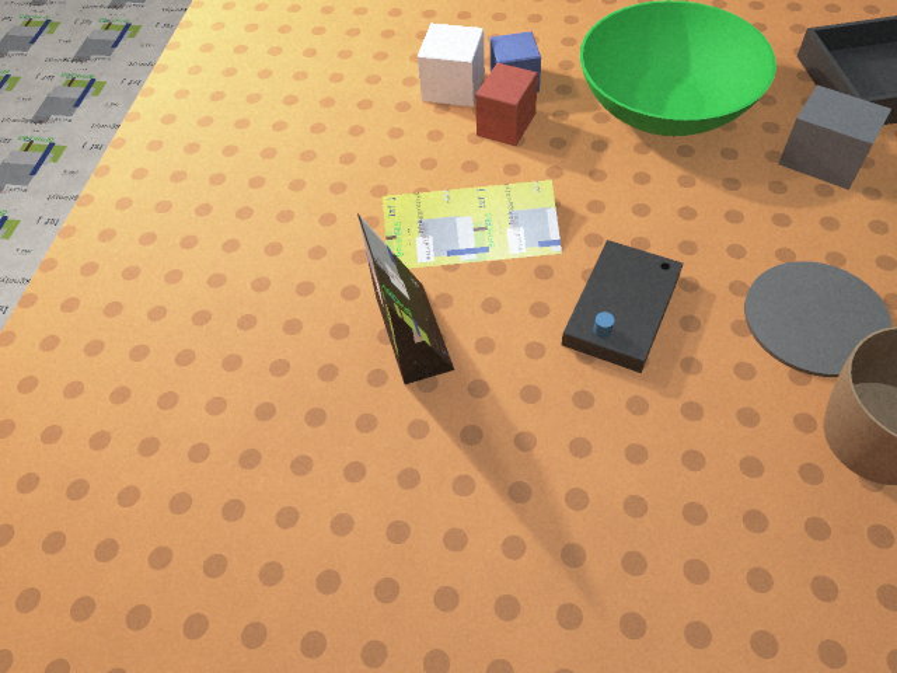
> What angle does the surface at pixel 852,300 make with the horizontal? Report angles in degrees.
0 deg
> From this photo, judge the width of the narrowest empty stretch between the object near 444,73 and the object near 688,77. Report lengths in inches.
3.5 inches
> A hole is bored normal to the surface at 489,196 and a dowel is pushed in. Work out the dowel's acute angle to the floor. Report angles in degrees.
70 deg
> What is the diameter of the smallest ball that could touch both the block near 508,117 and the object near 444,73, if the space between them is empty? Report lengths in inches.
0.7 inches
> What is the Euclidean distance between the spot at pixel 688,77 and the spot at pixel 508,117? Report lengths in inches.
7.4 inches
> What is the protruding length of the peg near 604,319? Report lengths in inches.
0.5 inches
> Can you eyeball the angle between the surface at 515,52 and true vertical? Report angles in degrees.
89 deg
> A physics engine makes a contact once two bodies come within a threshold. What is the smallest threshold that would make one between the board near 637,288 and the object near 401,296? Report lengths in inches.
3.1 inches
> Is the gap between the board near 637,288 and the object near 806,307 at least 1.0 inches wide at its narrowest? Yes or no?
Yes
